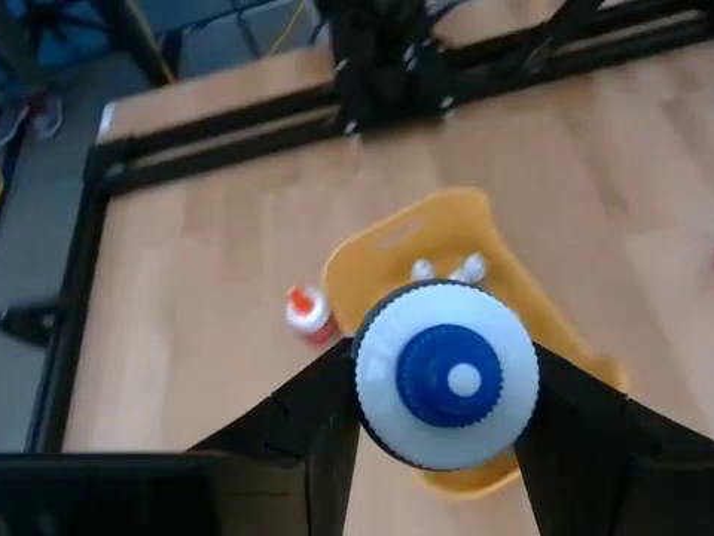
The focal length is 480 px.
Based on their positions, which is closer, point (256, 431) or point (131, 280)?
point (256, 431)

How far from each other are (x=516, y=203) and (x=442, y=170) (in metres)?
0.086

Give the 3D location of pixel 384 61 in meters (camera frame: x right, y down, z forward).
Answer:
(0.028, -0.206, 0.482)

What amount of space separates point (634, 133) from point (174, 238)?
486 millimetres

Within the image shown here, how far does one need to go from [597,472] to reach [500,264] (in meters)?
0.333

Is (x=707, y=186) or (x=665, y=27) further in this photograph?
(x=665, y=27)

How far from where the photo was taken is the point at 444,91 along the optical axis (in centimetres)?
50.7

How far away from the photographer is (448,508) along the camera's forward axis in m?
0.338

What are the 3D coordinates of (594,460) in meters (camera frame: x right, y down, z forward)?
(0.032, 0.026, 0.063)

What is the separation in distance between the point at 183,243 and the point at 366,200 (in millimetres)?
202

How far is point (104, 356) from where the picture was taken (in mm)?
479

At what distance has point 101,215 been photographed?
0.575 meters

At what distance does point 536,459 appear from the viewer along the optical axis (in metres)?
0.082

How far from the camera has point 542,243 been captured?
42.2cm

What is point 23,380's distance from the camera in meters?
1.540

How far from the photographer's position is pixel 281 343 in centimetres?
43.9

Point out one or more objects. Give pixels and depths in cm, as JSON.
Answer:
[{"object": "blue food coloring bottle", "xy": [448, 378], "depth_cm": 6.8}]

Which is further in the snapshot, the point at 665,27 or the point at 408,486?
the point at 665,27
